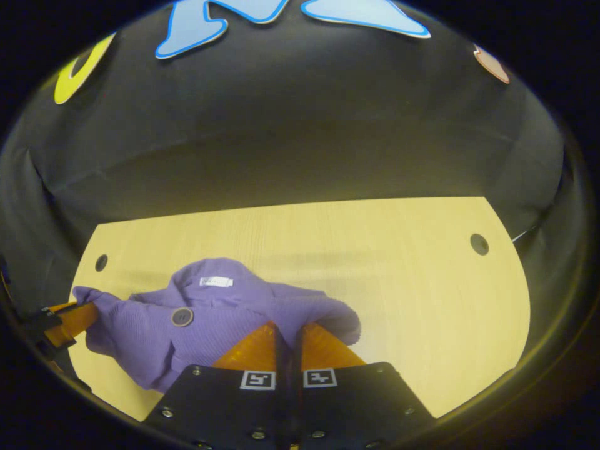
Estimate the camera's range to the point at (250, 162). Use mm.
~306 mm
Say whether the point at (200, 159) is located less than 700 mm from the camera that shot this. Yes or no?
yes
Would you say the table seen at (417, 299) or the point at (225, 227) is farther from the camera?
the point at (225, 227)
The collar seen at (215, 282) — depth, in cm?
~28.5 cm
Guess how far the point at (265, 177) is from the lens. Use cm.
~33.9 cm
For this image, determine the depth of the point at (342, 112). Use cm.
~23.2 cm
